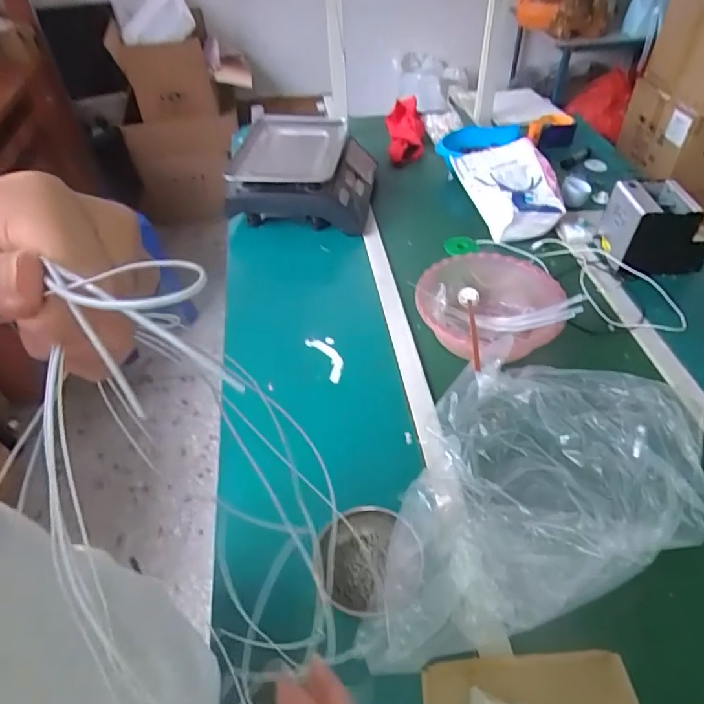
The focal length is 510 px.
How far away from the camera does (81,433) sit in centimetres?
185.8

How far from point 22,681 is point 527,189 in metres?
1.205

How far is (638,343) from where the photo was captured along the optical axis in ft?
2.984

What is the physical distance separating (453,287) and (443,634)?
0.664m

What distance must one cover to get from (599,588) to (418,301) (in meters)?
0.521

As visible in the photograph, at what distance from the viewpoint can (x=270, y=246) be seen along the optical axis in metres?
1.268

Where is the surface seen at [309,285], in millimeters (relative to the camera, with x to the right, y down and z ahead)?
(-102, -163, 1261)

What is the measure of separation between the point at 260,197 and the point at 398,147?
1.717 feet

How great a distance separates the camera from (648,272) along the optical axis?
103.3 centimetres

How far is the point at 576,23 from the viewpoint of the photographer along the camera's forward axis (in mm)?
2180

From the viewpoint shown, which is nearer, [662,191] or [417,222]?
[662,191]

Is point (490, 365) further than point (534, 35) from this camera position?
No

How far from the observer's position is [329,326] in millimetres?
1246

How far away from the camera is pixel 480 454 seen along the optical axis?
72.6cm

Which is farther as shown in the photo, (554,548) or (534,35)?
(534,35)

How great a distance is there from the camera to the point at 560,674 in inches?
21.18

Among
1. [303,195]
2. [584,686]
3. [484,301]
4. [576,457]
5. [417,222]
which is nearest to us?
[584,686]

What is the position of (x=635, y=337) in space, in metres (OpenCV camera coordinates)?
(0.523, -0.026, 0.915)

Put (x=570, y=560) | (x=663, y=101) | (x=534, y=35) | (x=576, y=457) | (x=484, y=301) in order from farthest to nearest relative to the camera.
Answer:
(x=534, y=35)
(x=663, y=101)
(x=484, y=301)
(x=576, y=457)
(x=570, y=560)

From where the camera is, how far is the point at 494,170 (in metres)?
1.206

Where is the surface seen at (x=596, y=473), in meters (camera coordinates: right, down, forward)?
(0.353, 0.175, 0.709)

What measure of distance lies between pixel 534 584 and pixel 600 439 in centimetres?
28.1

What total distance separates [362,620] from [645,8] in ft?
8.806
